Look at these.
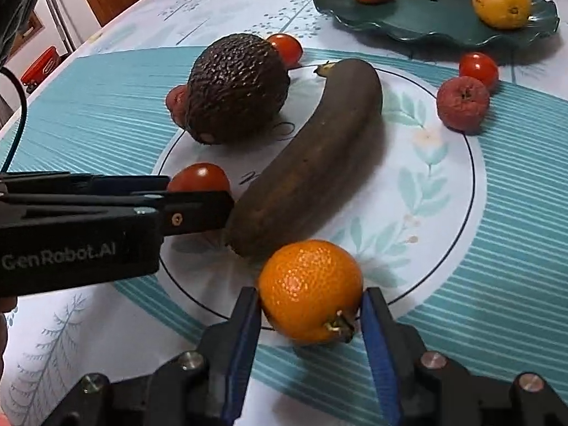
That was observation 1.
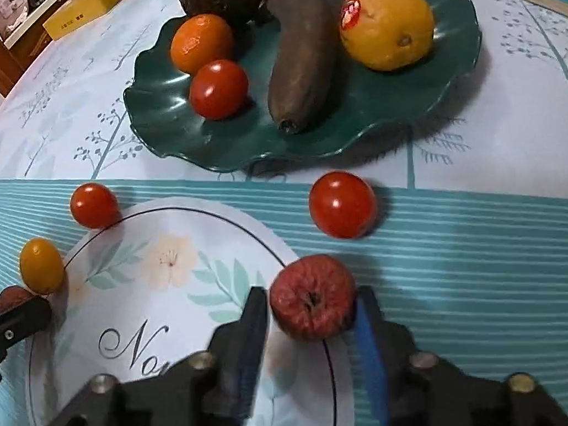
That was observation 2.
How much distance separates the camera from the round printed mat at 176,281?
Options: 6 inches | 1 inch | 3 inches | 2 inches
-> 6 inches
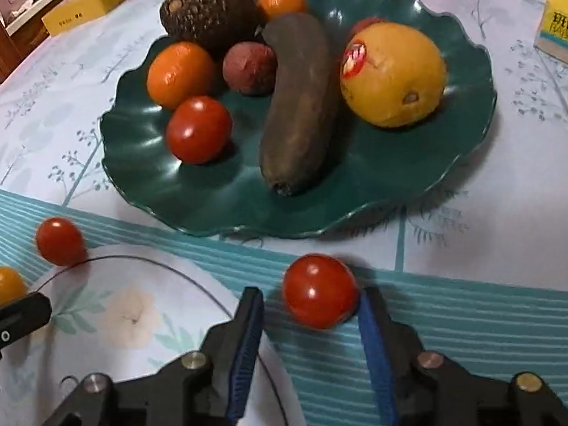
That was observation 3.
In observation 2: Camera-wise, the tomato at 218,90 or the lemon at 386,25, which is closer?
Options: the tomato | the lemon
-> the lemon
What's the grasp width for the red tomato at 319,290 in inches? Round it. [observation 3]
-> 1 inch
